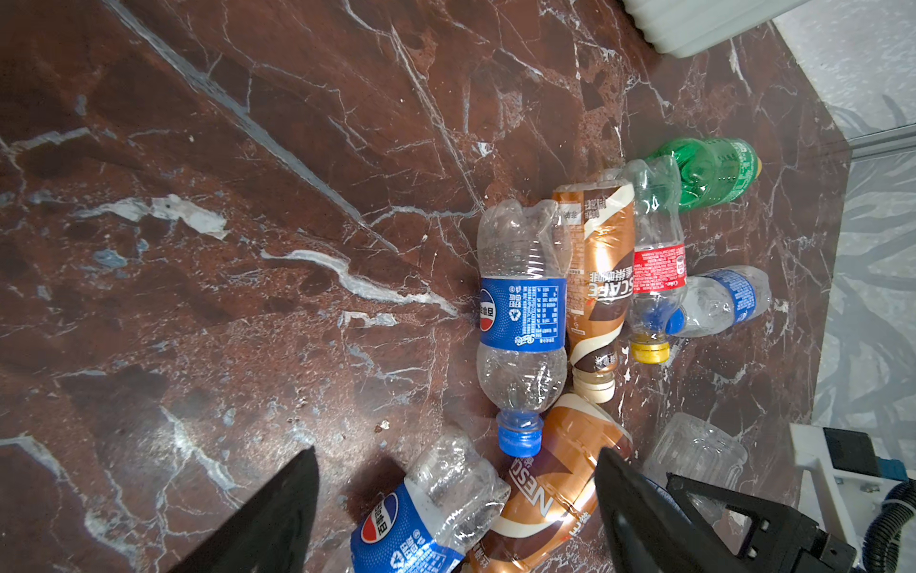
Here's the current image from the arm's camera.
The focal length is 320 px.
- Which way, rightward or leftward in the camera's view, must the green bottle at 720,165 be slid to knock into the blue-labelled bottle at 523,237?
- leftward
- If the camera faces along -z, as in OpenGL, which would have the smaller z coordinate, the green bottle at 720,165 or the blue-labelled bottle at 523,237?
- the green bottle
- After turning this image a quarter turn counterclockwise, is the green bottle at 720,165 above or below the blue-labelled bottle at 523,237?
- above
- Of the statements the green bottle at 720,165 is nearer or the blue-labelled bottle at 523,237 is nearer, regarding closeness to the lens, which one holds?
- the blue-labelled bottle is nearer
